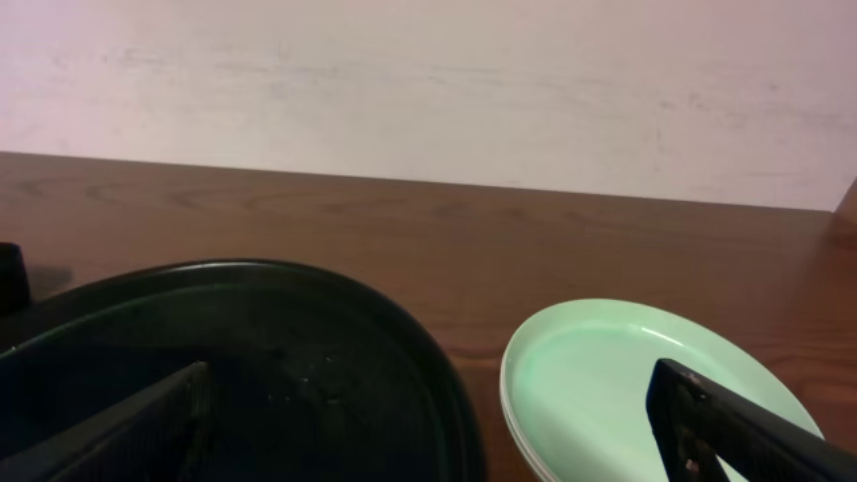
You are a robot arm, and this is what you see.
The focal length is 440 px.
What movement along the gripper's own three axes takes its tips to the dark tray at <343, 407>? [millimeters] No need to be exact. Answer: 54 left, then 146 down, then 139 forward
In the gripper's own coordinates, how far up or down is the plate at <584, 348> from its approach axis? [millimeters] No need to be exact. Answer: 142 down
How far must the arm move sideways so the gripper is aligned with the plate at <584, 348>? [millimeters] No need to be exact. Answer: 120 right
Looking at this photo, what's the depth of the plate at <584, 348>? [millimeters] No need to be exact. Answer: 330
